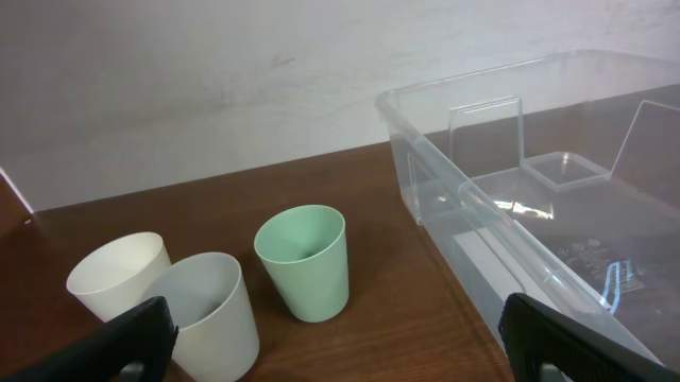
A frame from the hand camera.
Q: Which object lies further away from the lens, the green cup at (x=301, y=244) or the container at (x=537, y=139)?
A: the container
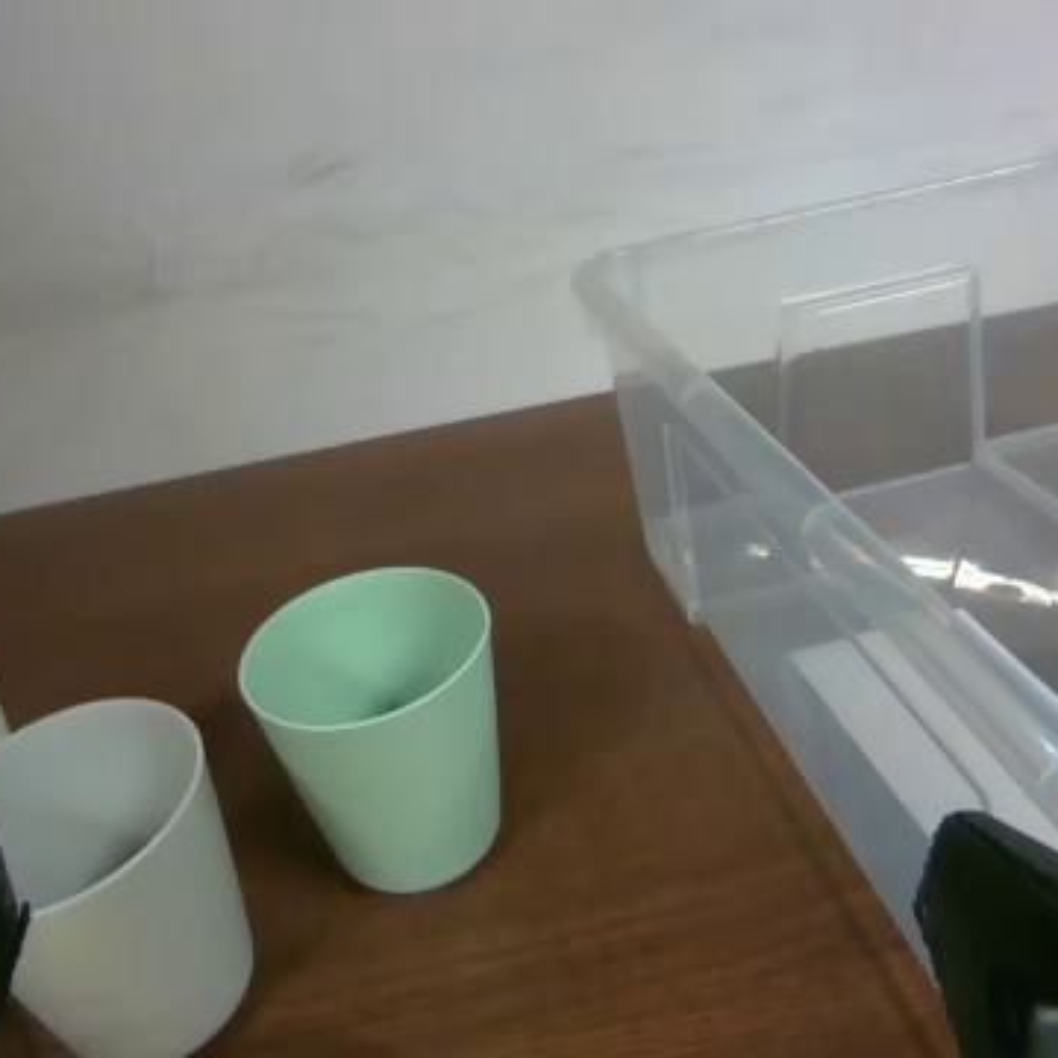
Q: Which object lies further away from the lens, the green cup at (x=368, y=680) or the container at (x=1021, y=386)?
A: the container
